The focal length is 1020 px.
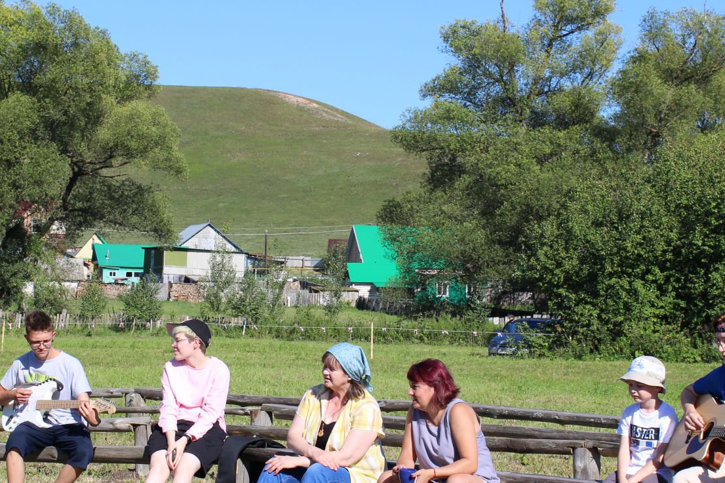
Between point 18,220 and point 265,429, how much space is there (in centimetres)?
3138

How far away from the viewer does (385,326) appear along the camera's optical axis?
3700cm

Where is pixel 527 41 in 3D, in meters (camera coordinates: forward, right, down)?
(45.34, 7.03, -8.57)

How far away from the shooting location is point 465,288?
4308 cm

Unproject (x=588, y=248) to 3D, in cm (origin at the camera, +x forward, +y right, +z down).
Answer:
(3085, 664, 22)

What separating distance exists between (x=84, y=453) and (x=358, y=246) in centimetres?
6997

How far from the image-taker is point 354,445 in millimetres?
6257

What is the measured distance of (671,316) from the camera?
29.4 meters

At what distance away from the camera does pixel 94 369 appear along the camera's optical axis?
66.0 ft

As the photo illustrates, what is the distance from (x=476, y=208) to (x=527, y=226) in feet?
19.0

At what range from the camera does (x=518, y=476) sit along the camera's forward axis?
263 inches

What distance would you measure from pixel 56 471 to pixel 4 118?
28.3m

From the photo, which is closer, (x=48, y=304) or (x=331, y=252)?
(x=48, y=304)

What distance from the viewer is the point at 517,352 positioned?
30268mm

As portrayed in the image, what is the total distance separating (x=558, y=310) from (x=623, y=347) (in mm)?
2455

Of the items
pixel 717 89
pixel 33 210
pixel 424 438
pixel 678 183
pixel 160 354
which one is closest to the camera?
pixel 424 438

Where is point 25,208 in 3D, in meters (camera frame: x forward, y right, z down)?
(36.09, -12.17, -1.23)

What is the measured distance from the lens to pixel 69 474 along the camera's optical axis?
260 inches

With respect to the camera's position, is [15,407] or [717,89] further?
[717,89]

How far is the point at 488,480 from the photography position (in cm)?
619

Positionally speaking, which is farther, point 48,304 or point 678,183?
point 48,304

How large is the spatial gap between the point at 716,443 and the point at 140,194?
35.4m

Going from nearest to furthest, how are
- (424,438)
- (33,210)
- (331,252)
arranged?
1. (424,438)
2. (33,210)
3. (331,252)
